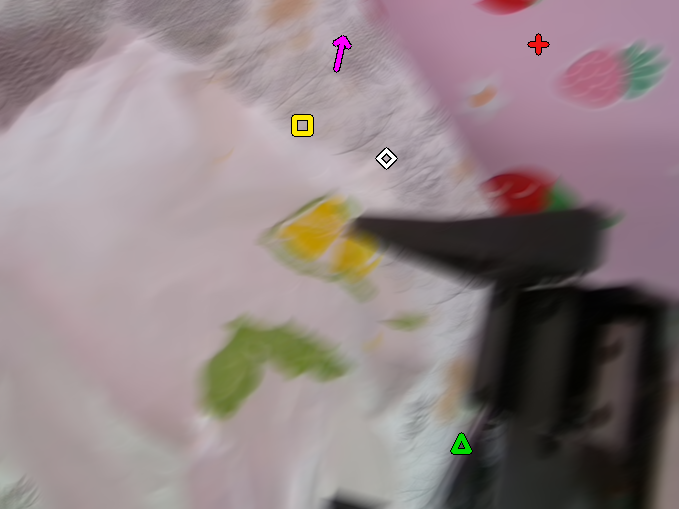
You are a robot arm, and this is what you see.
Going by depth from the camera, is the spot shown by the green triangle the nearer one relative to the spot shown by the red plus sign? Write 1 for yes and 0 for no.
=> 1
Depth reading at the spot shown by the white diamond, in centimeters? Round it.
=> ~56 cm
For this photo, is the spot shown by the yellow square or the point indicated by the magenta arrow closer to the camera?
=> the spot shown by the yellow square
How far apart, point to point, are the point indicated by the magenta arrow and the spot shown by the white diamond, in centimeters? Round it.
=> ~16 cm
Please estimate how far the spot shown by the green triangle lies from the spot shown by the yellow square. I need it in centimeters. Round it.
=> ~36 cm
